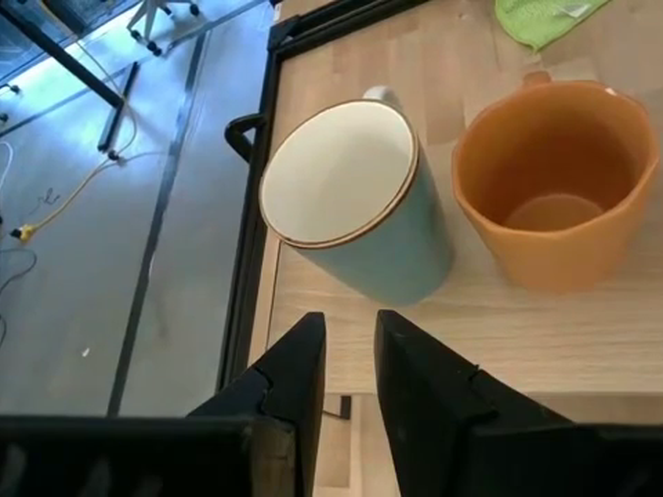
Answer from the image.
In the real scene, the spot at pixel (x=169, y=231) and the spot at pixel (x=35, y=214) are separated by 1.31 m, point to point.
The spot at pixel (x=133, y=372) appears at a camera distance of 1.76 m.
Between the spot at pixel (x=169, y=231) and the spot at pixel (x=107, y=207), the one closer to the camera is the spot at pixel (x=169, y=231).
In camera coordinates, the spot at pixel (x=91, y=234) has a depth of 2.33 m.
